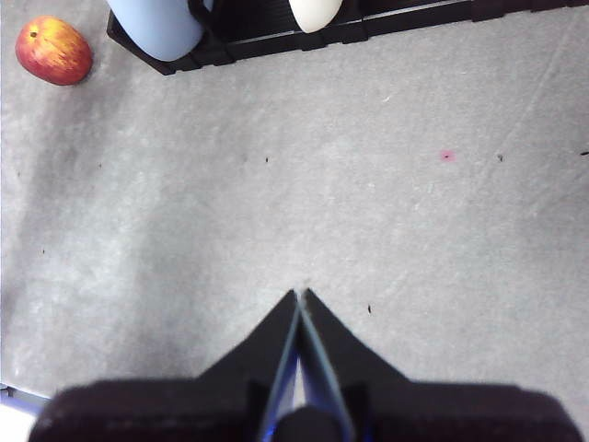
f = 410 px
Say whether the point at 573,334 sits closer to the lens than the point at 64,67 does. Yes
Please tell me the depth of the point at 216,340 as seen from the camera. ~37.9 centimetres
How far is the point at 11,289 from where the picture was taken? ~50.1 centimetres
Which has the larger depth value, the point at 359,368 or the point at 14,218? The point at 14,218
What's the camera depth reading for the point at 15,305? ~49.4 centimetres
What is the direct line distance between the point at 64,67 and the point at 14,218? ~20.0 centimetres
